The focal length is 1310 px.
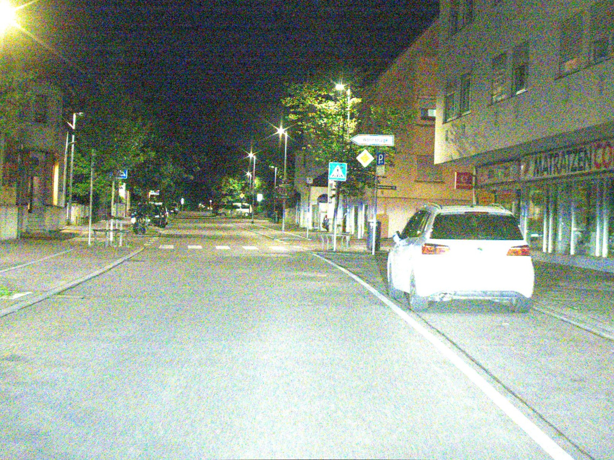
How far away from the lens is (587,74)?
29821 millimetres

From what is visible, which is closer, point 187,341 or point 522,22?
point 187,341

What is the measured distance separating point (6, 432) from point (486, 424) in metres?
3.37

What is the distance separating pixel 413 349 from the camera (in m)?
14.4

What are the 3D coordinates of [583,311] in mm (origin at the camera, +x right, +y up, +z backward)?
(4082, -1193, -19367)

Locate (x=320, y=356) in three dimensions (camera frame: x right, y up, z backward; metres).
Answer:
(0.14, -1.31, -13.72)

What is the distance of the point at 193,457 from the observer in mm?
8275

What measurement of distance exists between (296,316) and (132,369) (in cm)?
623

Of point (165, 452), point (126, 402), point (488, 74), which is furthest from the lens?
point (488, 74)

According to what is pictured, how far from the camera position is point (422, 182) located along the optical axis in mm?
61410

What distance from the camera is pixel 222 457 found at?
8.28 m

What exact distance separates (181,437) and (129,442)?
14.6 inches

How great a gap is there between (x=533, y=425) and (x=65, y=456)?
3.36 m

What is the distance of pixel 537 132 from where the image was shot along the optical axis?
3412 cm

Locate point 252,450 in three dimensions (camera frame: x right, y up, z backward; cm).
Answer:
(-35, -140, -841)

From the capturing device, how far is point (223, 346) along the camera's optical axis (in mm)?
14653

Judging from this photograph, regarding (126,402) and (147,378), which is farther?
(147,378)

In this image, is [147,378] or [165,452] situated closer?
[165,452]

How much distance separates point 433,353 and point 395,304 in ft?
22.0

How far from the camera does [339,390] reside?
1118 centimetres

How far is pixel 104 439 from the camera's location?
345 inches

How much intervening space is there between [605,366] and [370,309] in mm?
7033

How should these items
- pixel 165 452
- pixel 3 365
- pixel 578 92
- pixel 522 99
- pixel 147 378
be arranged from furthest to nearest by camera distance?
pixel 522 99, pixel 578 92, pixel 3 365, pixel 147 378, pixel 165 452
